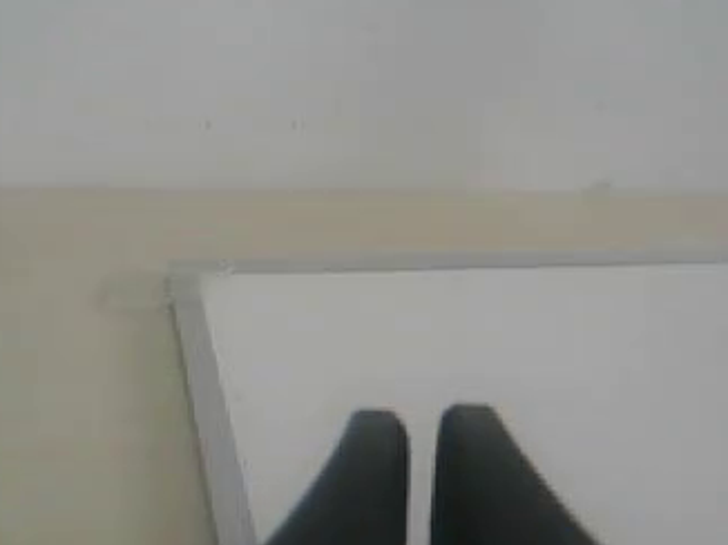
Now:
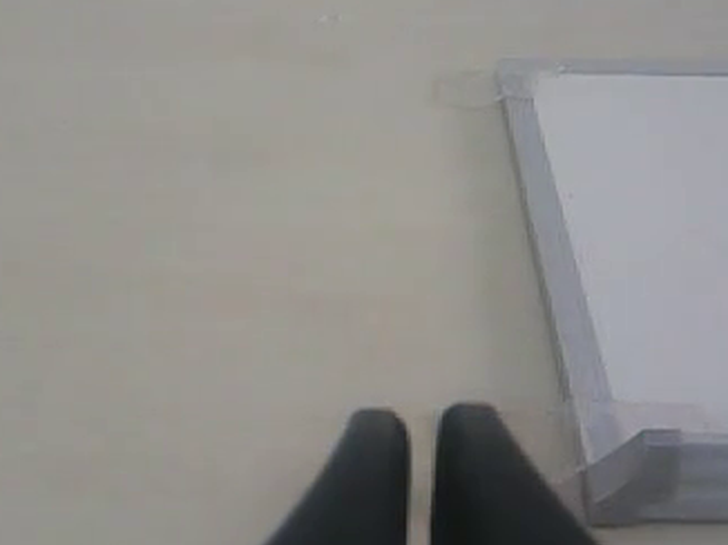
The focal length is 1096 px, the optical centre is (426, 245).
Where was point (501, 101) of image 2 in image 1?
[169, 305]
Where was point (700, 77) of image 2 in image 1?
[361, 272]
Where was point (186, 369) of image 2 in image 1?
out of view
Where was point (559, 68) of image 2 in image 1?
[228, 268]
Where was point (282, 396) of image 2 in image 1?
out of view
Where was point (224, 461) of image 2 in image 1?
out of view
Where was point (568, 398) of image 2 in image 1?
out of view
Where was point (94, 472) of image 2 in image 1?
out of view
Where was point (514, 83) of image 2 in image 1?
[183, 286]
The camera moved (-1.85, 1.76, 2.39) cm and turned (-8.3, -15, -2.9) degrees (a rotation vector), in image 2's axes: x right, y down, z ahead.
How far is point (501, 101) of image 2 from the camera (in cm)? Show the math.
In image 1: (169, 305)
Lens distortion: small
With the camera's turn undone = (169, 305) rotated by (8.3, 15, 2.9) degrees = (462, 140)
Disparity in x = 462 − 501 = -39 px
Pixels from centre = 462 − 426 = 36 px
Depth = (focal length × move right − pixels from centre × move ahead) ÷ disparity = (1096 × (-1.85) − 36 × 2.39) ÷ (-39) = (-2027.6 − 86.04) ÷ (-39) = -2113.64 ÷ (-39) = 54.2 cm
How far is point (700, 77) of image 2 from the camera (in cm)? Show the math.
In image 1: (361, 272)
Lens distortion: small
With the camera's turn undone = (361, 272) rotated by (8.3, 15, 2.9) degrees = (655, 115)
Disparity in x = 655 − 700 = -45 px
Pixels from centre = 655 − 426 = 229 px
Depth = (focal length × move right − pixels from centre × move ahead) ÷ disparity = (1096 × (-1.85) − 229 × 2.39) ÷ (-45) = (-2027.6 − 547.31) ÷ (-45) = -2574.91 ÷ (-45) = 57.2 cm
